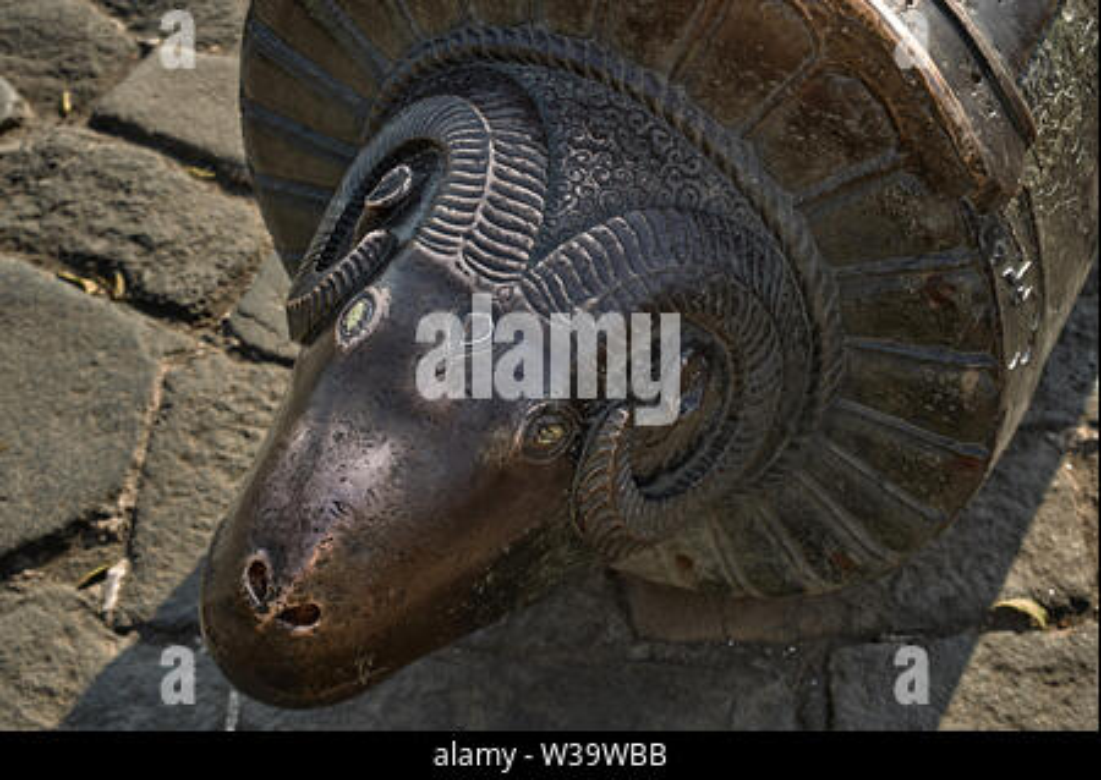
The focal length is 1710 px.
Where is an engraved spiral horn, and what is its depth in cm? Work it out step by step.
Position in the image: (715, 365)
Endpoints: (671, 534), (696, 213)
Size in pixels = sqrt((696 - 671)**2 + (534 - 213)**2) = 322 px
True size ~ 18.0 cm
Depth = focal length * true size / size in pixels = 1710 * 18.0 / 322 = 95.6 cm
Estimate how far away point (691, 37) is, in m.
0.92
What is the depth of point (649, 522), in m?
0.97
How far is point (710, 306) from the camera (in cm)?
94.1
